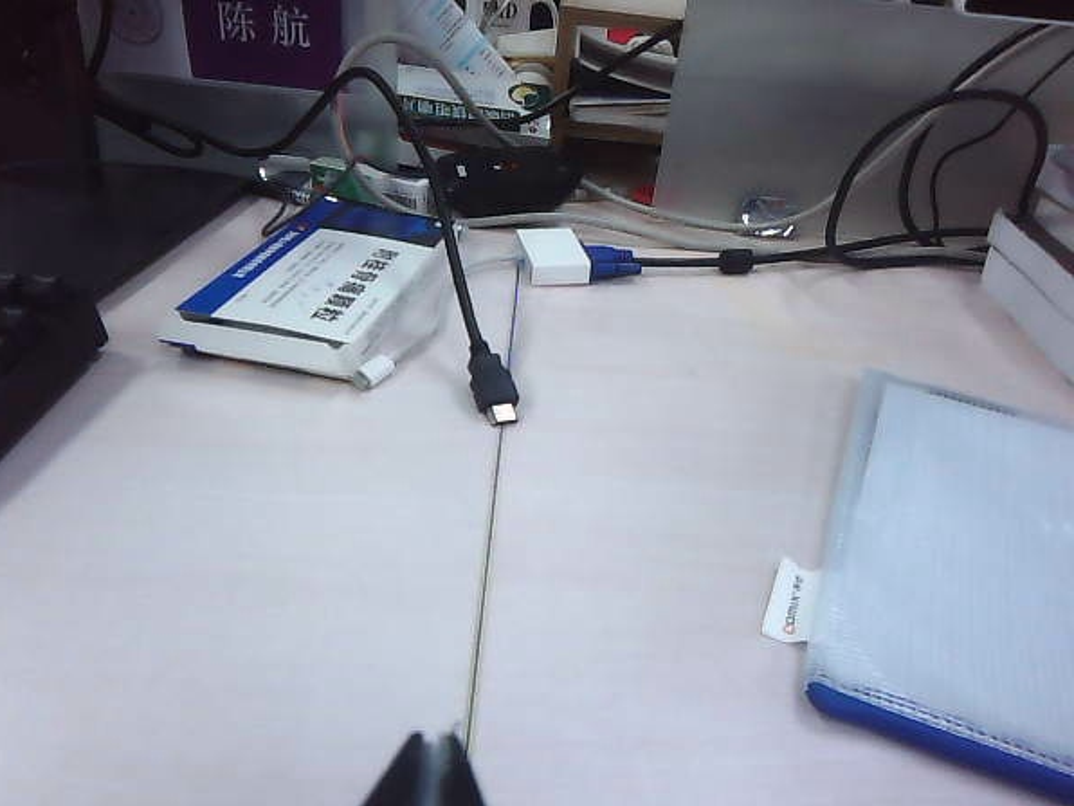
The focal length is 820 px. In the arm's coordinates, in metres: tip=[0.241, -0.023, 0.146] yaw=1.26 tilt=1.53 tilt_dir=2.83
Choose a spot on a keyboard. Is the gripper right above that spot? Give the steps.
Keyboard: pixel (6, 338)
Spot straight below the gripper: below the picture
Gap right in the picture ~ -0.207 m
Gap up in the picture ~ 0.258 m
Picture right, in the arm's axes = (cos(yaw), sin(yaw)) = (cos(1.26), sin(1.26)) = (0.306, 0.952)
Picture up, in the arm's axes = (-sin(yaw), cos(yaw)) = (-0.952, 0.306)
Move = gap right * picture right + gap up * picture up = -0.207 * (0.306, 0.952) + 0.258 * (-0.952, 0.306) = (-0.309, -0.118) m
Goal = tip + move = (0.241, -0.023) + (-0.309, -0.118) = (-0.068, -0.141) m
Length of the move = sqrt((-0.309)**2 + (-0.118)**2) = 0.331 m
Lined up (within 0.02 m)? 0.331 >= 0.02, so no
